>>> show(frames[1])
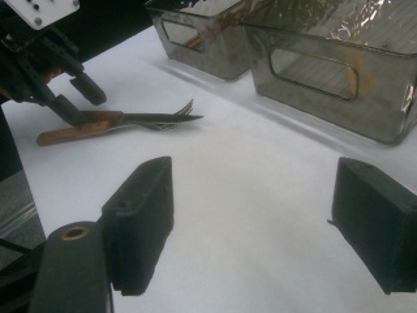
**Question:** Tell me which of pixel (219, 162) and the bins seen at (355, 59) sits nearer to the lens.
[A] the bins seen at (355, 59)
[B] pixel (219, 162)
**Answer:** A

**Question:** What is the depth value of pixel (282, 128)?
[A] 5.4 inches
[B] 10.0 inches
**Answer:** B

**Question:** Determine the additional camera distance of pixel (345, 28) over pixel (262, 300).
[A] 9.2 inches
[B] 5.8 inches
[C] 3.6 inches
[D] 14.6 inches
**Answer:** B

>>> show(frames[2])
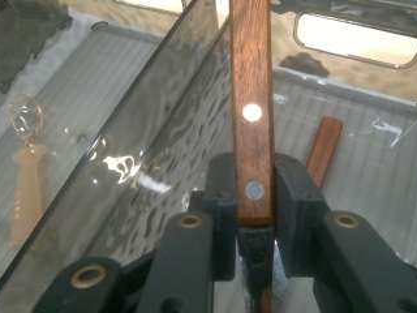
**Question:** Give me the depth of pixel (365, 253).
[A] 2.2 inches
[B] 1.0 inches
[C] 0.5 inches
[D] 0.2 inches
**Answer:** A

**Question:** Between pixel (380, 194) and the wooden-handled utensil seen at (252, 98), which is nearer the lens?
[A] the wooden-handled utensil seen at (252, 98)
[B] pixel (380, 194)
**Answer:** A

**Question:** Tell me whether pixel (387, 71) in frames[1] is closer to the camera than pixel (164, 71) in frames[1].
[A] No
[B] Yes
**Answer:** B

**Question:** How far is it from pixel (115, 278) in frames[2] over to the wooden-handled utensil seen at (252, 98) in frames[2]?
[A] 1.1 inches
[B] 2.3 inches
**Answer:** B

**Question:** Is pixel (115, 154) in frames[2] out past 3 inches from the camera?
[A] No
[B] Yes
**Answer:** B

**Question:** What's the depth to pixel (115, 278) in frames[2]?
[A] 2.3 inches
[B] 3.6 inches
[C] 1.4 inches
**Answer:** A

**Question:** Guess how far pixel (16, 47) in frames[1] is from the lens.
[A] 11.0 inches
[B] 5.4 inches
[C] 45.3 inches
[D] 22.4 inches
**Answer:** A

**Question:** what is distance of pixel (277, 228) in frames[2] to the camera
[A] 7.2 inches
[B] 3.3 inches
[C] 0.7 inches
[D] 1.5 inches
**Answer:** B

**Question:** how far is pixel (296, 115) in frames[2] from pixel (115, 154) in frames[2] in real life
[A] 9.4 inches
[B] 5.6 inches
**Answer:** B

